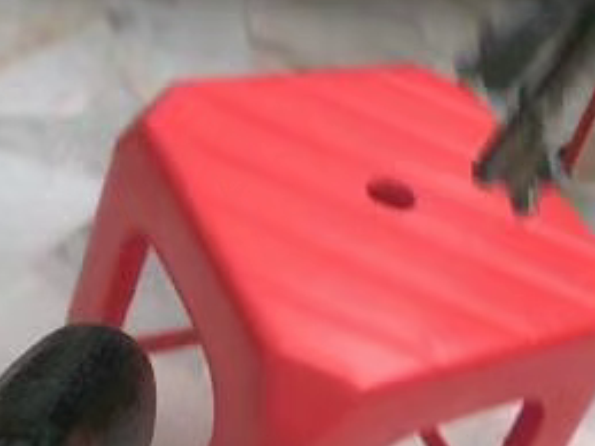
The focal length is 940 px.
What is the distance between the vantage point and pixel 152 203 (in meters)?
0.58

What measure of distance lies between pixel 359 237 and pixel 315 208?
0.03m

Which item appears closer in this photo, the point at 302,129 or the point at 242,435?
the point at 242,435

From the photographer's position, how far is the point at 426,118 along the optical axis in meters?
0.68

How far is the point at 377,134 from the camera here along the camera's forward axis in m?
0.65

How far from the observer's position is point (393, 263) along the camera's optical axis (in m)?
0.56

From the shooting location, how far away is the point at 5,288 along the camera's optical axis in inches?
40.29

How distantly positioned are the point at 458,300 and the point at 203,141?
18.8 centimetres

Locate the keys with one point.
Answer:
(524, 139)

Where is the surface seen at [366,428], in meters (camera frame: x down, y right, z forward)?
(0.111, 0.038, 0.492)

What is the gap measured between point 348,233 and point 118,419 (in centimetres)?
48.4

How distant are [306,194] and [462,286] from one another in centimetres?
11.2

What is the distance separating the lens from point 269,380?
48.2 cm

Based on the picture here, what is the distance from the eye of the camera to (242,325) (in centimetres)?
50.1

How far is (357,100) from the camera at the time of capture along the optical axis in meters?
0.67

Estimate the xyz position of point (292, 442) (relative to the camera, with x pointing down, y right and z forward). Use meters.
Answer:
(0.115, -0.002, 0.479)

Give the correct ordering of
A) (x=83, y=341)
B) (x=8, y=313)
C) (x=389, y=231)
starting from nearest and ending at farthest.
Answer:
(x=83, y=341)
(x=389, y=231)
(x=8, y=313)
